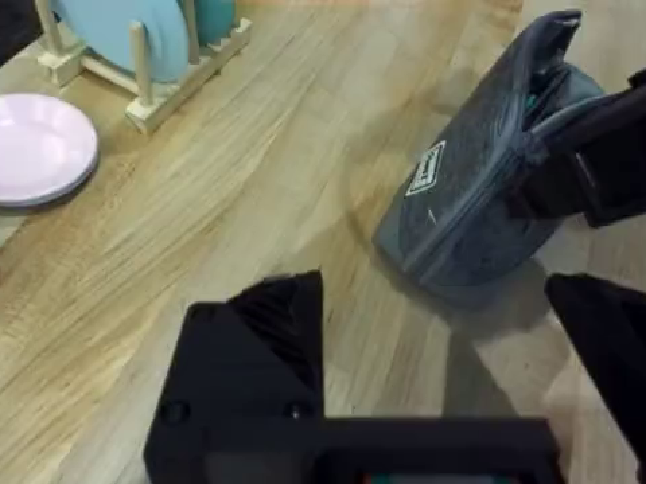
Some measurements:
Depth-wise, the small white label located at (425, 171) exceeds the surface at (132, 414) by sixty-one millimetres.
The surface at (400, 230) is at a depth of two hundred eighty millimetres.
The surface at (45, 412) appears at a camera distance of two hundred twenty millimetres.
Out of the surface at (133, 321) and the surface at (263, 229), the one further from the camera is the surface at (263, 229).
